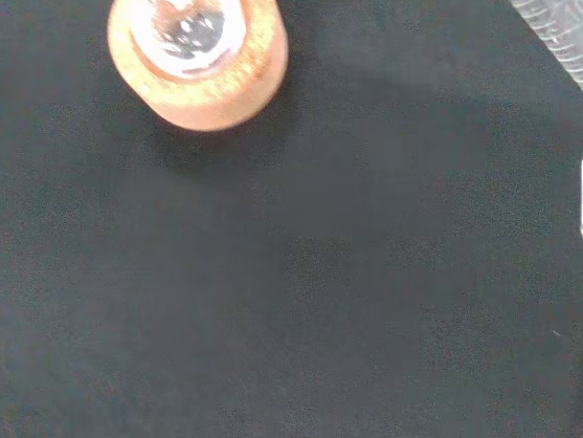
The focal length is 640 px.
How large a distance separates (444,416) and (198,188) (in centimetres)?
15.3

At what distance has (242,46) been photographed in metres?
0.289

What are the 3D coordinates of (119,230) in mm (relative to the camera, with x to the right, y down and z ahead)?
(-84, 5, 312)

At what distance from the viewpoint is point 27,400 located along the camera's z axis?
30.0cm

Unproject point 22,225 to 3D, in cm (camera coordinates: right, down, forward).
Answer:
(-13.3, 0.3, 31.9)

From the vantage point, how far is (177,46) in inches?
11.30

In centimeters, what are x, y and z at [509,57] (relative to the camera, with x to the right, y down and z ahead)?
(10.2, -7.6, 30.5)

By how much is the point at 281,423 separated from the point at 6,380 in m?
0.132

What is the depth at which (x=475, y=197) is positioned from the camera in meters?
0.293

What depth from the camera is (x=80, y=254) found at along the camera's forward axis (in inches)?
12.28

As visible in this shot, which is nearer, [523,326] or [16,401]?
[523,326]

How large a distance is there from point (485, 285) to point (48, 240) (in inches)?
8.19

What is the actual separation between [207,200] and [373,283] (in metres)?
0.089

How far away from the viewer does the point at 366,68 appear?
0.313 meters

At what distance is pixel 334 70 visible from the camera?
0.315m

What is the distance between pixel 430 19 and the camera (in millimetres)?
314

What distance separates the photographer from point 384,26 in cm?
31.6

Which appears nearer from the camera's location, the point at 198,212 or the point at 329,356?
the point at 329,356

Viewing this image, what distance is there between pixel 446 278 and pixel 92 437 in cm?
17.6

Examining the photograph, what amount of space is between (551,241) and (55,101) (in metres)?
0.250
